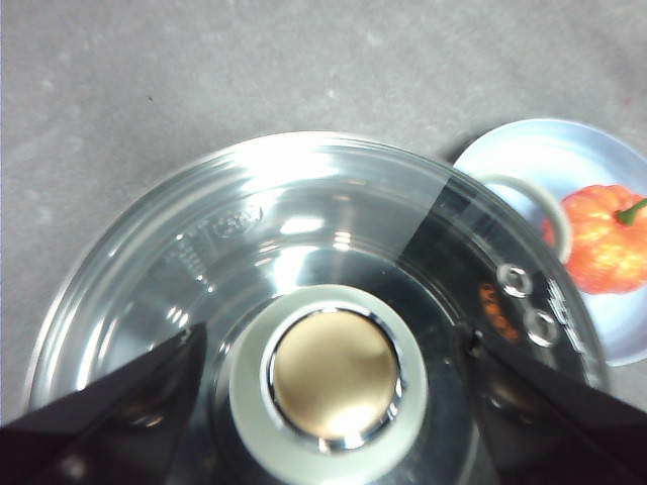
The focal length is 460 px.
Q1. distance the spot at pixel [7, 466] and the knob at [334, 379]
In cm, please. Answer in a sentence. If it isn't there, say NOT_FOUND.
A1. Going straight from the spot at pixel [7, 466] to the knob at [334, 379] covers 9.0 cm.

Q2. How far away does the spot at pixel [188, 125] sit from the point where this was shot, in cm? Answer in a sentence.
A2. Measured from the camera, the spot at pixel [188, 125] is 39.1 cm away.

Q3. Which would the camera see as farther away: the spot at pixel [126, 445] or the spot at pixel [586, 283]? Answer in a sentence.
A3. Out of the spot at pixel [126, 445] and the spot at pixel [586, 283], the one further from the camera is the spot at pixel [586, 283].

